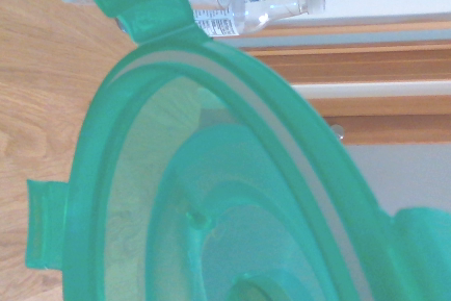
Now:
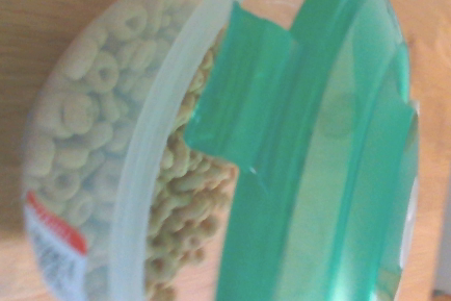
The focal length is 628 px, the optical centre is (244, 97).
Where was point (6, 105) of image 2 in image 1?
out of view
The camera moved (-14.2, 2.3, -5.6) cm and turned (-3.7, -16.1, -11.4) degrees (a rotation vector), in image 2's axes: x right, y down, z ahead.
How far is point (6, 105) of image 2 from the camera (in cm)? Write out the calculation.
Same point in image 1: out of view, so can't triangulate
Depth ≈ 21.8 cm
